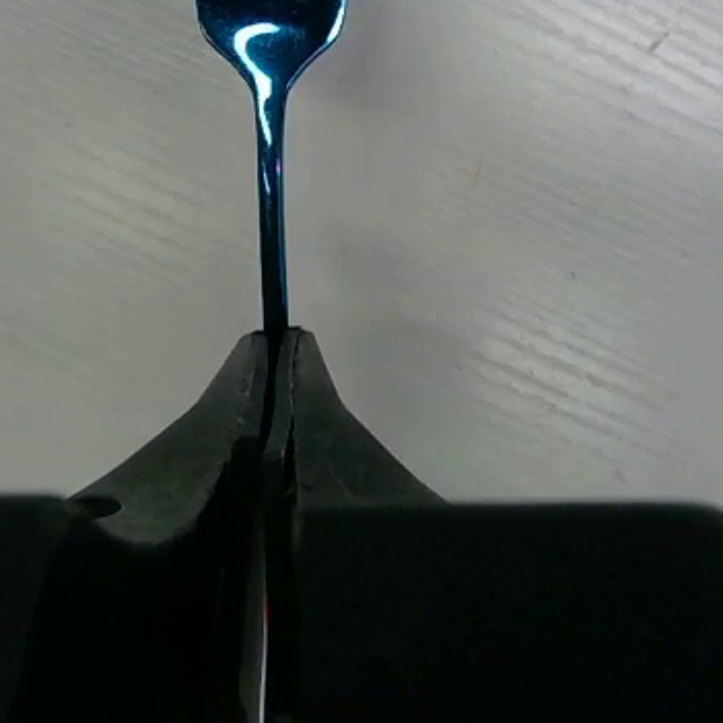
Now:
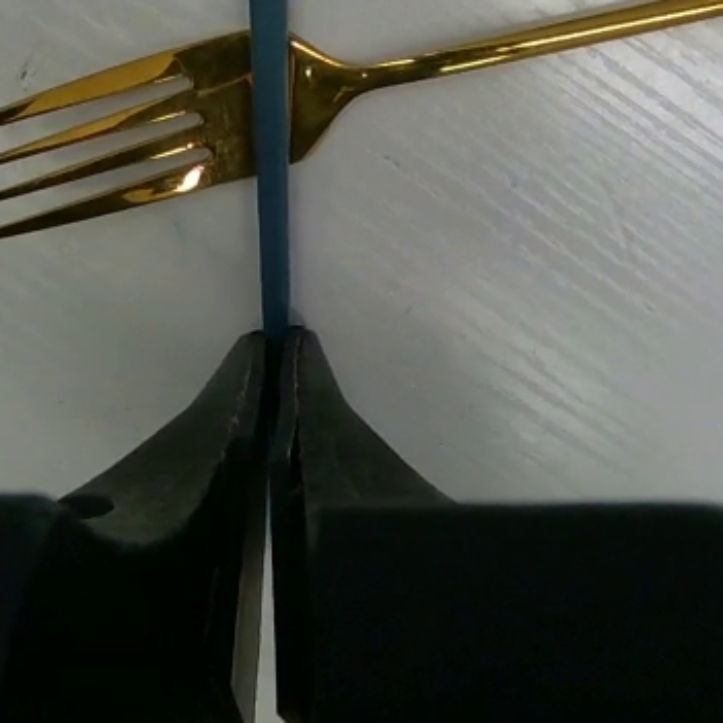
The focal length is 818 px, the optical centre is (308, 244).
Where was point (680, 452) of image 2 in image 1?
[127, 251]
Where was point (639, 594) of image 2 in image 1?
on the gripper
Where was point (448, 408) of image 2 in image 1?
out of view
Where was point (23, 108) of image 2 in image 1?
out of view
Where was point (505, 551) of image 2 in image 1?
on the gripper
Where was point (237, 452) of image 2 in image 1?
on the gripper
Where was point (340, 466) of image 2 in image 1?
on the gripper
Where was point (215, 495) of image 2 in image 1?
on the gripper
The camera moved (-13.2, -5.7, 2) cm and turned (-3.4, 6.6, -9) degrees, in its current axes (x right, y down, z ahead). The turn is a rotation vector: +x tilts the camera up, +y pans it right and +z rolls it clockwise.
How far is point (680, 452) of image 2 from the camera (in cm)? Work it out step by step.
Match in image 1: (127, 251)
Lens distortion: small
With the camera's turn undone = (127, 251) rotated by (3.4, -6.6, 9) degrees = (30, 165)
Shift in x = 30 - 680 = -650 px
Pixels from centre = 30 - 308 = -278 px
Depth = (focal length · move right - pixels from centre · move ahead) / shift = (818 · (-13.2) - (-278) · 2) / (-650) = (-10797.6 - (-556)) / (-650) = -10241.6 / (-650) = 15.8 cm
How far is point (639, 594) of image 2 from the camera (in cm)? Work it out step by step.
Match in image 1: it moves with the camera, so can't triangulate
Depth ≈ 3.1 cm
